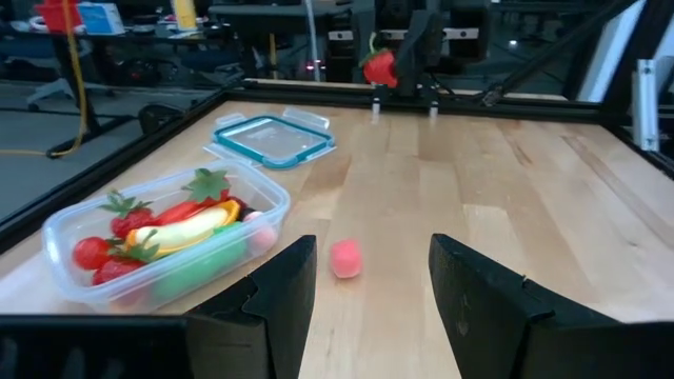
From the camera's view, relative to the pink ball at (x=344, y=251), the strawberry at (x=134, y=217) is on the left.
direction to move the small red fruit at (x=92, y=247) to reach the pink ball, left or right: right
In this photo, the way the pink ball must go, left or right, to reach the tupperware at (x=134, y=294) is left.
